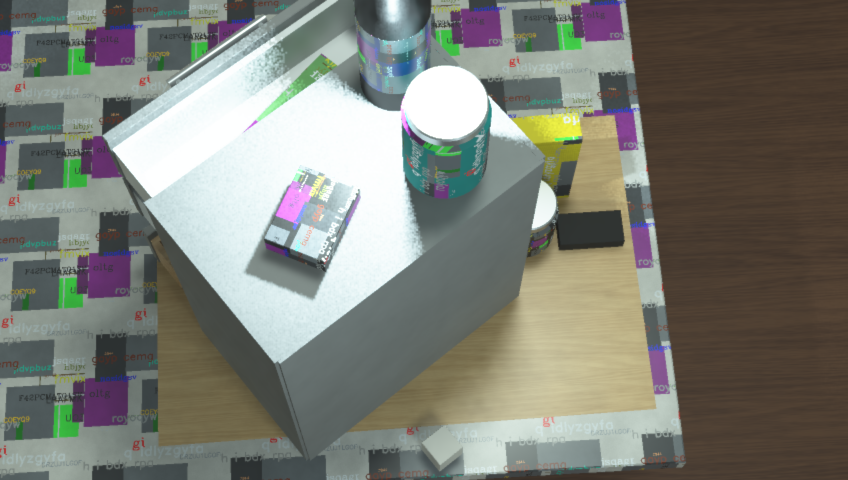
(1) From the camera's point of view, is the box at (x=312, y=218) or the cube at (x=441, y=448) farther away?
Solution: the cube
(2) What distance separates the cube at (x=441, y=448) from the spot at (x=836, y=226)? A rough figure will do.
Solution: 132 cm
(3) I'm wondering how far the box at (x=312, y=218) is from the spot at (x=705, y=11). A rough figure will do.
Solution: 175 cm
